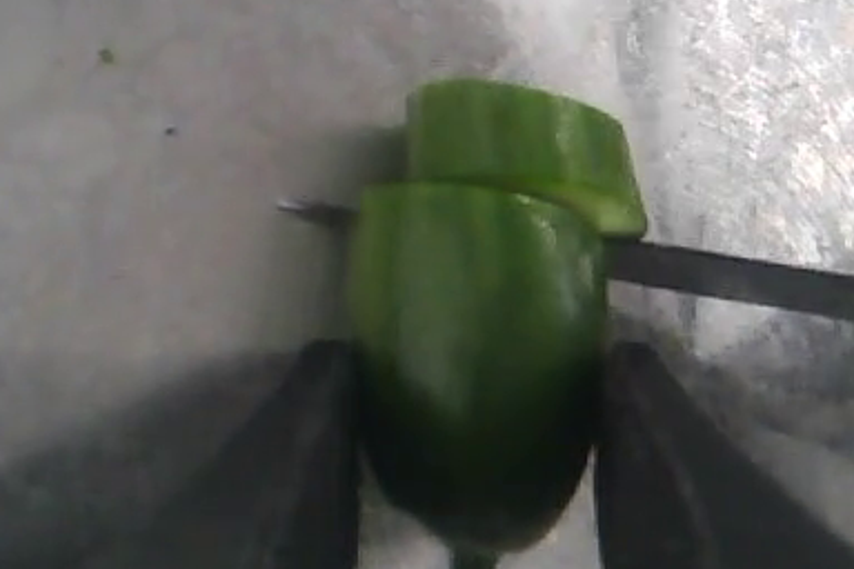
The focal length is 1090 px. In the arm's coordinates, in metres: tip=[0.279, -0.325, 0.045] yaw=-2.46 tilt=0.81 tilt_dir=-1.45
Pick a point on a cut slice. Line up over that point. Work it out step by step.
Cut slice: at (523, 145)
Going straight down, the gripper lands at: (479, 421)
Gap right in the picture ≈ -0.002 m
Gap up in the picture ≈ 0.028 m
Picture right, in the arm's axes = (cos(yaw), sin(yaw)) = (cos(-2.46), sin(-2.46)) = (-0.777, -0.630)
Picture up, in the arm's axes = (-sin(yaw), cos(yaw)) = (0.630, -0.777)
Move = gap right · picture right + gap up · picture up = -0.002 · (-0.777, -0.630) + 0.028 · (0.630, -0.777) = (0.019, -0.020) m
Goal = tip + move = (0.279, -0.325) + (0.019, -0.020) = (0.298, -0.345) m
Length of the move = √(0.019² + (-0.020)²) = 0.028 m
Lined up already (within 0.02 m)? 0.028 ≥ 0.02, so no
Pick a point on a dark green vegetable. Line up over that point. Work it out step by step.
Dark green vegetable: at (479, 356)
Going straight down, the gripper lands at: (479, 421)
Gap right in the picture ≈ -0.007 m
Gap up in the picture ≈ 0.006 m
Picture right, in the arm's axes = (cos(yaw), sin(yaw)) = (cos(-2.46), sin(-2.46)) = (-0.777, -0.630)
Picture up, in the arm's axes = (-sin(yaw), cos(yaw)) = (0.630, -0.777)
Move = gap right · picture right + gap up · picture up = -0.007 · (-0.777, -0.630) + 0.006 · (0.630, -0.777) = (0.009, 0.000) m
Goal = tip + move = (0.279, -0.325) + (0.009, 0.000) = (0.288, -0.325) m
Length of the move = √(0.009² + 0.000²) = 0.009 m
Lined up already (within 0.02 m)? 0.009 < 0.02, so yes
